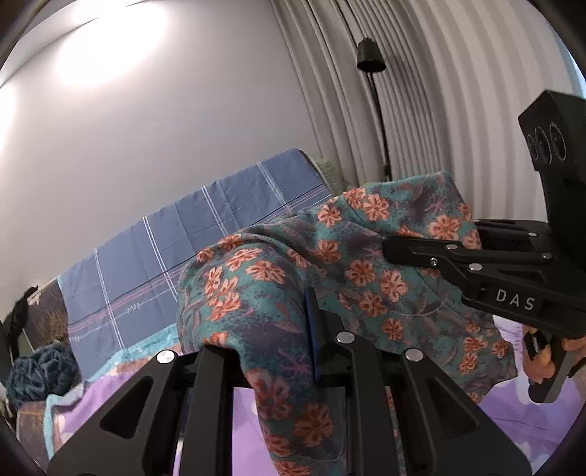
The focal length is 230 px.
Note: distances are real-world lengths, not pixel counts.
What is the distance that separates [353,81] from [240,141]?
2.363ft

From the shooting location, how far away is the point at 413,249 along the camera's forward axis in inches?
4.82

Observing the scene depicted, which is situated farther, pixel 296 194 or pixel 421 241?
pixel 296 194

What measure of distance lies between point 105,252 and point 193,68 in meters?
1.08

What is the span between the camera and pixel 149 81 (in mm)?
820

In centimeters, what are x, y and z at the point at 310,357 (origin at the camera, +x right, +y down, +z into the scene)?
(0.7, 4.1, 7.0)

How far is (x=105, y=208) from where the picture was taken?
2.745 ft

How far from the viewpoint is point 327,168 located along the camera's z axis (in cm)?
124.0

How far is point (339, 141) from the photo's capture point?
1.28 metres

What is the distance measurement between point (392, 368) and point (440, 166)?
1041 mm

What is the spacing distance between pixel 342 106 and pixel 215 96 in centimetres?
72.5

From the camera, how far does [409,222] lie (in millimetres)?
139

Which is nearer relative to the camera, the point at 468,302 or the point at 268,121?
the point at 468,302

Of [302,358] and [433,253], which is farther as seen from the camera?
[433,253]

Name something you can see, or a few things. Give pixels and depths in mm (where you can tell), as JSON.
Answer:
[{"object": "small floral garment", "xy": [256, 278]}, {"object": "black floor lamp", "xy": [372, 55], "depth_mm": 635}]

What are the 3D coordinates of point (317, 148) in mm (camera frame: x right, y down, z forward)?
(183, -607, 1429)

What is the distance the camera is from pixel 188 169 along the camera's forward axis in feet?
3.41

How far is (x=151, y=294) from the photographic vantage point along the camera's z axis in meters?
0.74
